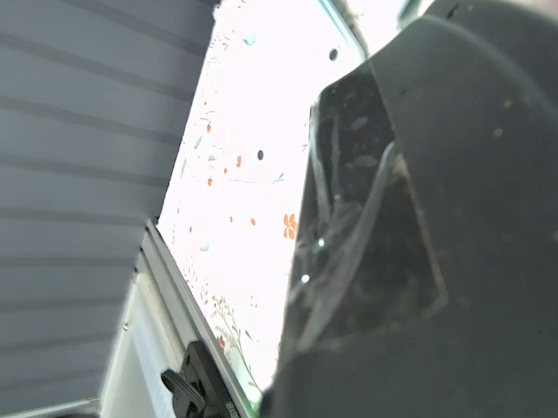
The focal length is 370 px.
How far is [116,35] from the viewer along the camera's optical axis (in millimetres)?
424

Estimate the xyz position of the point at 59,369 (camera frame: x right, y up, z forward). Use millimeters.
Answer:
(-284, -200, 569)

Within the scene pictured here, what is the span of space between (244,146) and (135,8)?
206 millimetres

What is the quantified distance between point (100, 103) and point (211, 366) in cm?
29.4

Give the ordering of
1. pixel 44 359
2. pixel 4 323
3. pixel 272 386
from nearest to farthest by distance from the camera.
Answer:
1. pixel 272 386
2. pixel 4 323
3. pixel 44 359

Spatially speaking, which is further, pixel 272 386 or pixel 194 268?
pixel 194 268

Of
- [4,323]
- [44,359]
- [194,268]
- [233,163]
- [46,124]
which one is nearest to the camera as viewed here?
[233,163]

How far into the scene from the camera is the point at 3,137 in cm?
42.8

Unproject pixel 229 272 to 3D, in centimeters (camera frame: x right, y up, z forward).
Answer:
(-4.0, -5.2, 34.1)

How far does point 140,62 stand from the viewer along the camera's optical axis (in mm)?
443

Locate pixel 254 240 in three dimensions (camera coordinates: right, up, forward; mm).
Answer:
(-17, -24, 314)

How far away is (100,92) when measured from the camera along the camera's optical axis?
44.2 cm

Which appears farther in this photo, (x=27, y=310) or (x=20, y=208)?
(x=27, y=310)

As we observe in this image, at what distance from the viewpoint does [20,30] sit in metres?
0.393

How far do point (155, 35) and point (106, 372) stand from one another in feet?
1.472

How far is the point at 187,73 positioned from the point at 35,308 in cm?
32.5

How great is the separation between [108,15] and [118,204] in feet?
0.674

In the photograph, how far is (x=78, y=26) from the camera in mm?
408

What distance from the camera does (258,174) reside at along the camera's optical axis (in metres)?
0.319

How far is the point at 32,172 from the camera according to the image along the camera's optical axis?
45.2cm

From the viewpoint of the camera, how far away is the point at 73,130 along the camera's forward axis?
449 millimetres

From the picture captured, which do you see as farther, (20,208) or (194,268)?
(20,208)

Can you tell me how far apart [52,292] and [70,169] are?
15.3 cm
